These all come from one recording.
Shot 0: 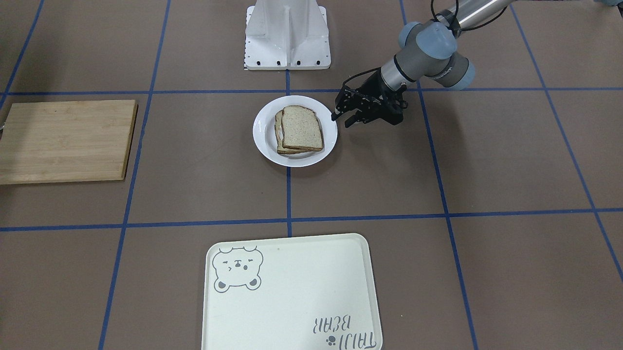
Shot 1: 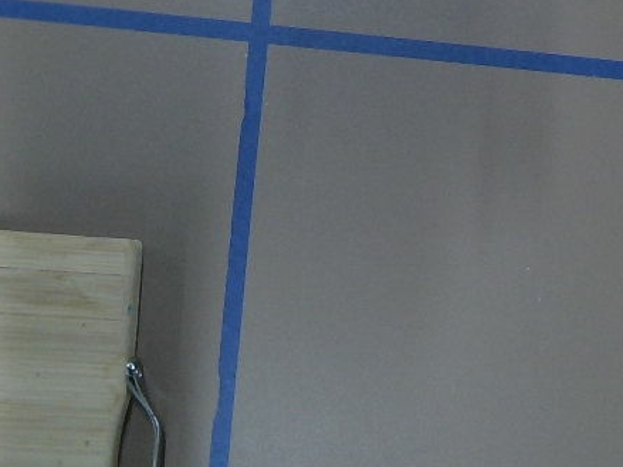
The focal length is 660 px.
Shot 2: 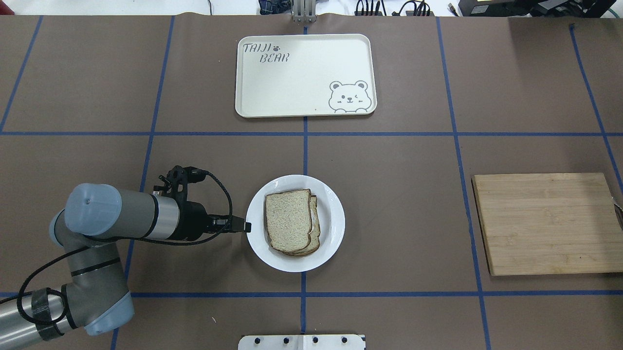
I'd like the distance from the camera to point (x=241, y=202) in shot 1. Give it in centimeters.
35.5
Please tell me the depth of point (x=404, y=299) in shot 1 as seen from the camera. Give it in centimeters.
35.4
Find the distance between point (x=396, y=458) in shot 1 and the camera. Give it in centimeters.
35.3
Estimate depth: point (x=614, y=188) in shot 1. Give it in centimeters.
35.3
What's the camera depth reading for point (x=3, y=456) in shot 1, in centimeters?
33.7
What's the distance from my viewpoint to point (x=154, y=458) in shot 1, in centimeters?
35.2
